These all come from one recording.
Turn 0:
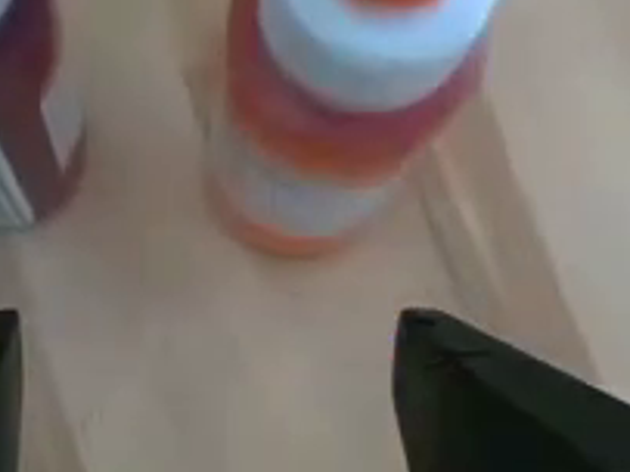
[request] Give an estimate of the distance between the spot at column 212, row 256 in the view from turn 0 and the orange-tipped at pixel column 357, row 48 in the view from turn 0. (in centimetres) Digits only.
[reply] 9.6
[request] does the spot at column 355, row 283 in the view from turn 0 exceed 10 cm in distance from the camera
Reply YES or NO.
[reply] YES
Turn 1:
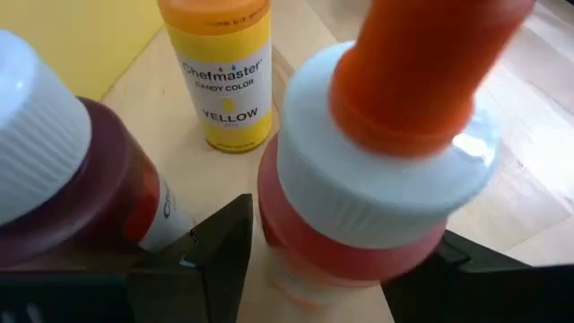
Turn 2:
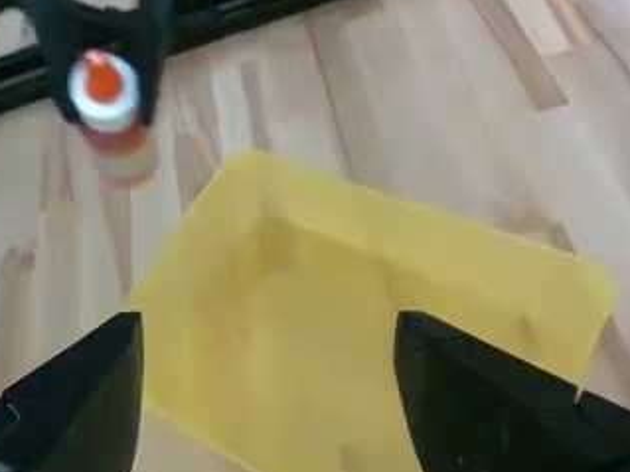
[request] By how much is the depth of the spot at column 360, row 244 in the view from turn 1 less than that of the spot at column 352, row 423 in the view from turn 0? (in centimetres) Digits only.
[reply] 14.9
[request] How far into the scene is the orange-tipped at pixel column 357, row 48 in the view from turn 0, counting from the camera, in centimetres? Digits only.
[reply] 11.6
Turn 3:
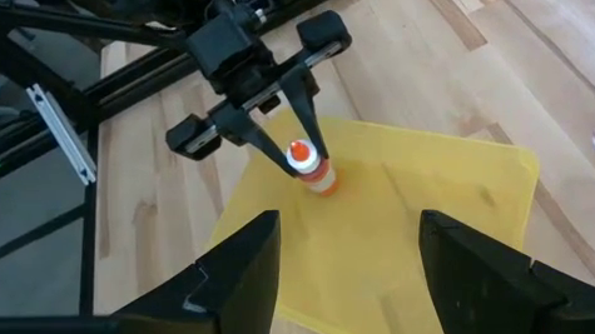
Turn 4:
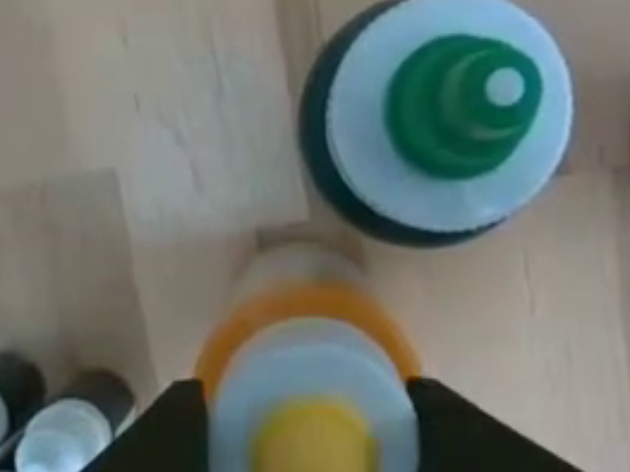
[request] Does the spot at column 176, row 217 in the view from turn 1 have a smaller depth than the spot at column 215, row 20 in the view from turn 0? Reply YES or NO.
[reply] YES
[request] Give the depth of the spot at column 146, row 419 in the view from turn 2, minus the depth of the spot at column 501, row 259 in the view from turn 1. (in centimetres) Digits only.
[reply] 36.5
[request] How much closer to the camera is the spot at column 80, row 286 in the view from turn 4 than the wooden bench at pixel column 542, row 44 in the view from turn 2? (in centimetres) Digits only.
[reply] 35.4
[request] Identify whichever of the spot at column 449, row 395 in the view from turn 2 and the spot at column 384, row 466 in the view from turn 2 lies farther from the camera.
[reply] spot at column 384, row 466 in the view from turn 2
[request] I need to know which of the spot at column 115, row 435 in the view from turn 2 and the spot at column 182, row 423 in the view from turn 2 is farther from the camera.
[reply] spot at column 182, row 423 in the view from turn 2
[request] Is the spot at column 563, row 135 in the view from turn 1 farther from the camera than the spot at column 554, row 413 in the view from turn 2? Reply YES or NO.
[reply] YES
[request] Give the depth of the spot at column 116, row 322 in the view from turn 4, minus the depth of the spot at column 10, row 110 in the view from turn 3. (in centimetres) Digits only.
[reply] -224.5
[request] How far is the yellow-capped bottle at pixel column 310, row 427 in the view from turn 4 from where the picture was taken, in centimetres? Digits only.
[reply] 8.9
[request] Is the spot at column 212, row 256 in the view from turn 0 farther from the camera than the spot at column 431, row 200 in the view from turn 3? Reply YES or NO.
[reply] NO
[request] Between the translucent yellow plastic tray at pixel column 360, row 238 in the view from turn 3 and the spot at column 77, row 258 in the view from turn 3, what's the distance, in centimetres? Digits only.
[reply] 171.8
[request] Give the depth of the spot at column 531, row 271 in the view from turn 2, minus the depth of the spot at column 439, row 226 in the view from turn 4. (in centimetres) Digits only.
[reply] 29.8
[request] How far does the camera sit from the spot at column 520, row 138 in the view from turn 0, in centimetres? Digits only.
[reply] 22.0
